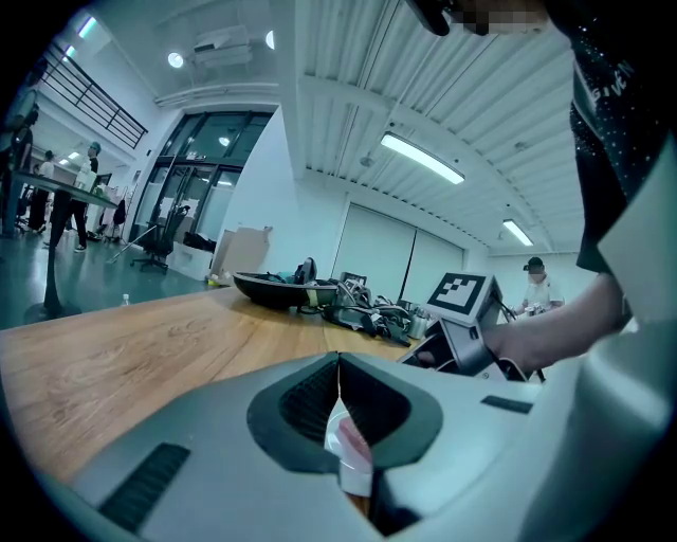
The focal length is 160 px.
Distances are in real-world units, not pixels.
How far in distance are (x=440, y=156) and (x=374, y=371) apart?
2.730m

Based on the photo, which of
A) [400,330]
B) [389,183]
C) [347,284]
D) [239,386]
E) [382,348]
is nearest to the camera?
[239,386]

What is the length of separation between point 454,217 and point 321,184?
314.1 cm

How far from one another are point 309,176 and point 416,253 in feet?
9.690

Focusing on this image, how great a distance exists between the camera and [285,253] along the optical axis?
3009 mm

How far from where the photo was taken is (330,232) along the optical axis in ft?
10.345

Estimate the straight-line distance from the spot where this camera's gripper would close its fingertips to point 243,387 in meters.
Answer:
0.074

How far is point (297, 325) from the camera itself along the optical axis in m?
0.486

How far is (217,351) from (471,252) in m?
5.314

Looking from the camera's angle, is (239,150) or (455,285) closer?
(455,285)

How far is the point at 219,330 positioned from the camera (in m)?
0.295

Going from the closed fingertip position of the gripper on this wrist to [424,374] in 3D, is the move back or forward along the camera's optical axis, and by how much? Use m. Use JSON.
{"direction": "back", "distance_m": 0.042}

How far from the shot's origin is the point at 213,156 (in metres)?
2.869

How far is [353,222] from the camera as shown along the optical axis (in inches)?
129.83

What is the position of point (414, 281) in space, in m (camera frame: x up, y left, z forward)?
(-0.202, -1.790, 3.600)

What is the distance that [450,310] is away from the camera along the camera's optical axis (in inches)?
5.40

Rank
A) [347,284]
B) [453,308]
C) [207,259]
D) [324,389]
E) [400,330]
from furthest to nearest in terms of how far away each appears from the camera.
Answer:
[207,259], [347,284], [400,330], [453,308], [324,389]

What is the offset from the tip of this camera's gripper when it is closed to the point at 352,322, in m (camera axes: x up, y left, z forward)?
(-0.140, -0.046, 0.493)

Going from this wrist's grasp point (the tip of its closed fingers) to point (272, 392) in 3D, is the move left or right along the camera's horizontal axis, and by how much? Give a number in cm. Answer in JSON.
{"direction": "left", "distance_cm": 3.6}

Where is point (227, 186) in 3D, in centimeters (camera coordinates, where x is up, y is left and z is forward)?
(199.8, 258.0, 302.1)

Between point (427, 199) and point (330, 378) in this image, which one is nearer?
point (330, 378)

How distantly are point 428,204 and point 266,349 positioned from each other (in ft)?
12.686

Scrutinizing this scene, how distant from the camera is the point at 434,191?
2.566 meters

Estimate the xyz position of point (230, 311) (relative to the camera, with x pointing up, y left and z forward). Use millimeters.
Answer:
(-117, 325, 417)

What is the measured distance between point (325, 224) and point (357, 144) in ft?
5.154

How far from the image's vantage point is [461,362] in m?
0.098
